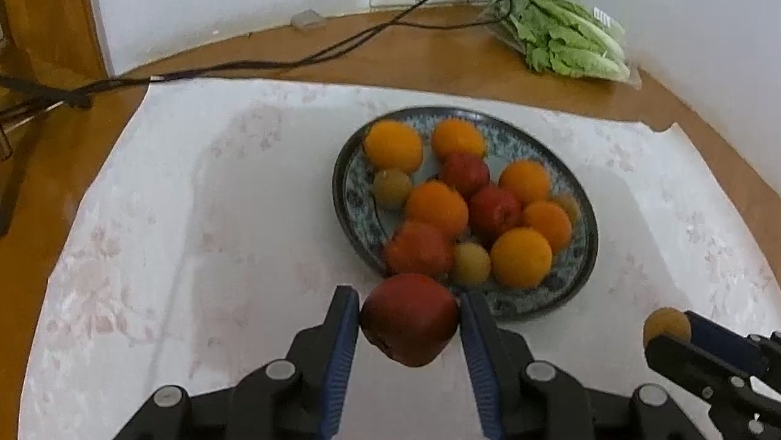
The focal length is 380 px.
[request] Please state whether the biggest orange near (x=433, y=203) is down or up from the red apple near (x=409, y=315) in the image frame.
[reply] up
[request] In terms of distance from the camera, is the plate near (x=367, y=226) closer or farther than the red apple?
[reply] farther
[request] If the fingers spread to 70 millimeters, is the red apple too wide for them?
[reply] nope
[request] Vertical direction only, in the image: which way is the red apple from the plate near (x=367, y=226), up or down?
[reply] down
[request] Relative to where the biggest orange near (x=433, y=203) is, is the red apple farther from the lens or closer to it?
[reply] closer
